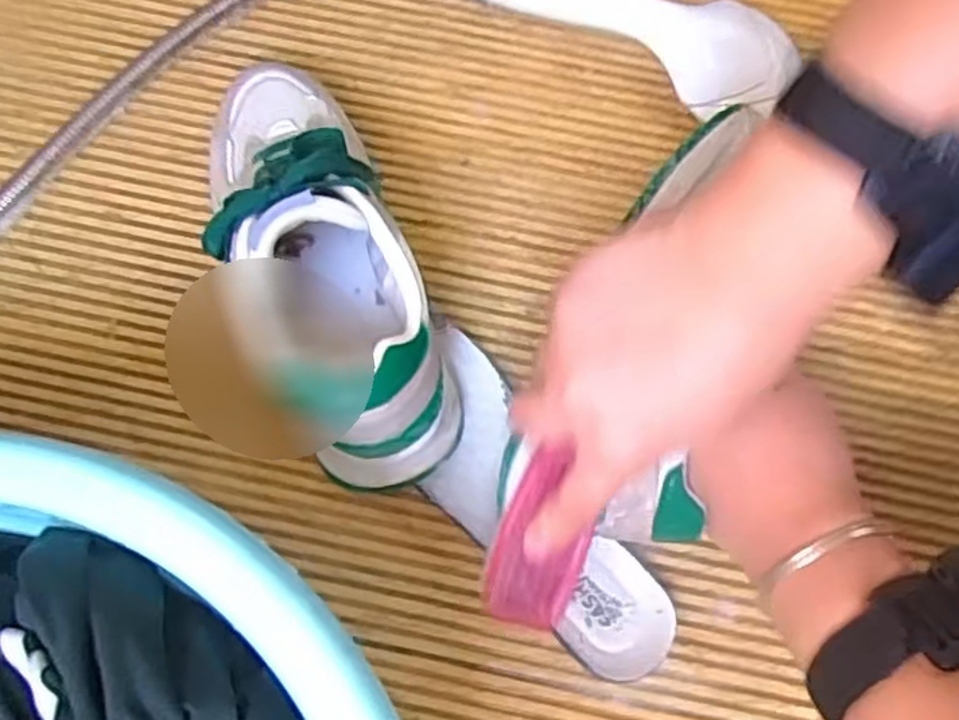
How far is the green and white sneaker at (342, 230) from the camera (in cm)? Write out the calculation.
Edges: (230, 88), (423, 477)
Physical size parallel to the image plane ≈ 22.1 cm
Size in pixels = sqrt((423 - 230)^2 + (477 - 88)^2) = 434 px
Focal length ≈ 840 px
Depth = focal length * physical size / size in pixels = 840 * 22.1 / 434 = 42.8 cm
